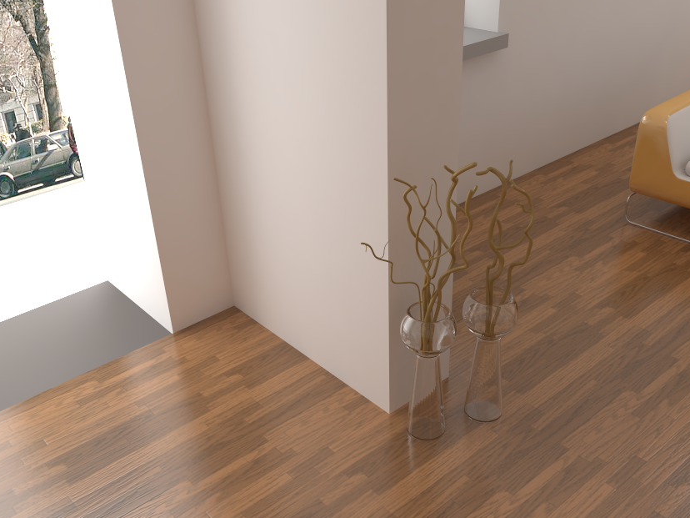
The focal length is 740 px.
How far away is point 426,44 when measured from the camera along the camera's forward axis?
2.36m

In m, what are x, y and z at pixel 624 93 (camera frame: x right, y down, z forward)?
(2.05, -1.21, 5.52)

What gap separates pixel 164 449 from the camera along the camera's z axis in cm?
282

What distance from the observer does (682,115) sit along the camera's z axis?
4055 mm

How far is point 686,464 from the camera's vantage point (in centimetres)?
267

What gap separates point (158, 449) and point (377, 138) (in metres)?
1.45

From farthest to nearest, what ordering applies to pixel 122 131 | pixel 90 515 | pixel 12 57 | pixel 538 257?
pixel 12 57
pixel 538 257
pixel 122 131
pixel 90 515

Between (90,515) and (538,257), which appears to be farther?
(538,257)

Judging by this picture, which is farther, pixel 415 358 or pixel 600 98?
pixel 600 98

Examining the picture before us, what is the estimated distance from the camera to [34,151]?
4.91 meters

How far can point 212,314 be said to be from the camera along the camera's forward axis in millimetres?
3629

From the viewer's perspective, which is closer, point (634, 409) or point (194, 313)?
point (634, 409)

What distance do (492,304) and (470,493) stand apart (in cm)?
67

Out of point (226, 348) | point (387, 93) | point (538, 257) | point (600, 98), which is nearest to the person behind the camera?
point (387, 93)

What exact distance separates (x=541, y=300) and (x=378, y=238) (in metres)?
1.36

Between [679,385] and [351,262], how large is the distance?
1.46m

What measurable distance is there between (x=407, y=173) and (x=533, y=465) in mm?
1154

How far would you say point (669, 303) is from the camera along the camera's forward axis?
3585mm

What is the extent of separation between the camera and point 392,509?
2525mm

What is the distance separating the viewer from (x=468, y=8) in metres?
4.42

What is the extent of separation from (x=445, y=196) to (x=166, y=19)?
52.0 inches

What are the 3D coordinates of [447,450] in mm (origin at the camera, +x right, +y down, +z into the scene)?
(385, 718, 2763)

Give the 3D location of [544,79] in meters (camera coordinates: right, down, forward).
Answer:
(1.28, -1.15, 4.79)
